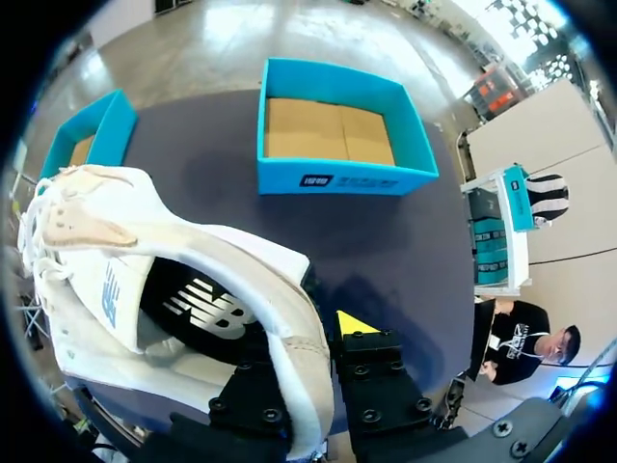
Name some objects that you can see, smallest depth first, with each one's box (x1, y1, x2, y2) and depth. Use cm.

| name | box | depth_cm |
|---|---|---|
| turquoise cardboard box | [256, 58, 439, 196] | 44.6 |
| turquoise cardboard box | [473, 218, 507, 253] | 105.2 |

